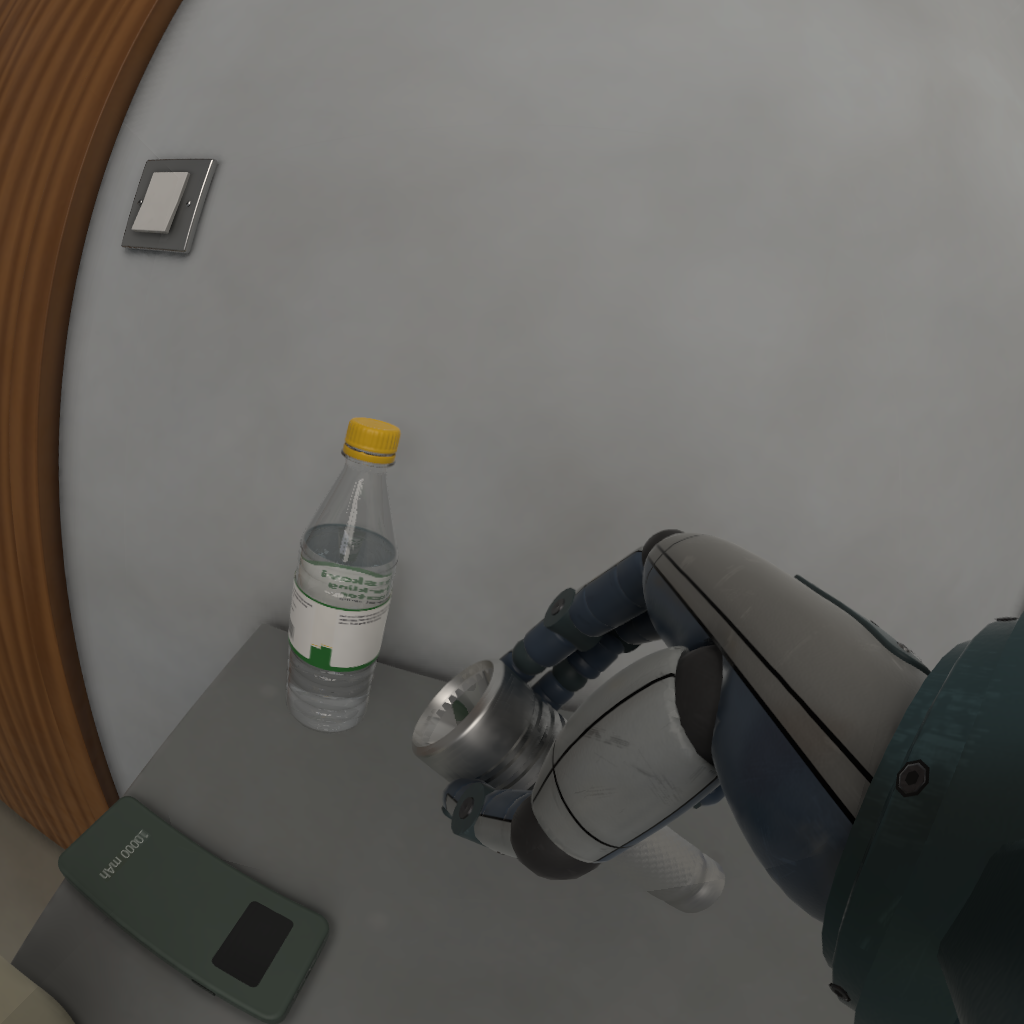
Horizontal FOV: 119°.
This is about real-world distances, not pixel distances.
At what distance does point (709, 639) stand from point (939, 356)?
477 millimetres

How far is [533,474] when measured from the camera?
370 millimetres

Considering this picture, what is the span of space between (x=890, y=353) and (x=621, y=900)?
477 millimetres

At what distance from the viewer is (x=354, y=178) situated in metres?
0.301

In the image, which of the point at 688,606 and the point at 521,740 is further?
the point at 521,740

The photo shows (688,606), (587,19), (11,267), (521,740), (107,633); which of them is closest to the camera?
(688,606)

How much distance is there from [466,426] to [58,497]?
1.519 ft

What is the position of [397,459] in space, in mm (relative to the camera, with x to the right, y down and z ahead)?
(-87, -40, 368)

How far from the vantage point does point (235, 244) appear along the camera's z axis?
314 millimetres

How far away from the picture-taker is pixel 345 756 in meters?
0.297

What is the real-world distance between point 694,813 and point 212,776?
35.2 centimetres

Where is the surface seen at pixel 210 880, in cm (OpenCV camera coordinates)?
(-14.9, 18.2, 16.3)

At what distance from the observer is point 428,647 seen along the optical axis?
16.46 inches

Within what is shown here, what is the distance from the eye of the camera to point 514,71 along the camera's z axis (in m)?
0.273

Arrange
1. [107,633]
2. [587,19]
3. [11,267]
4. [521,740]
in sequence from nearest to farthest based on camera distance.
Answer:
[521,740] < [587,19] < [11,267] < [107,633]

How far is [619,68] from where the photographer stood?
269 millimetres

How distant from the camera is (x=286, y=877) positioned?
0.196 m

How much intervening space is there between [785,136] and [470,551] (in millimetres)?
441

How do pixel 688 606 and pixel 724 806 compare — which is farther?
pixel 724 806

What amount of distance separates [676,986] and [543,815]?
0.249 metres

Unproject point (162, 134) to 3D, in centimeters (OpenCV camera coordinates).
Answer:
(-31.8, -34.4, 27.4)

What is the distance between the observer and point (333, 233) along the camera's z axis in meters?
0.315

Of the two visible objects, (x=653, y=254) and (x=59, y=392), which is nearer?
(x=653, y=254)
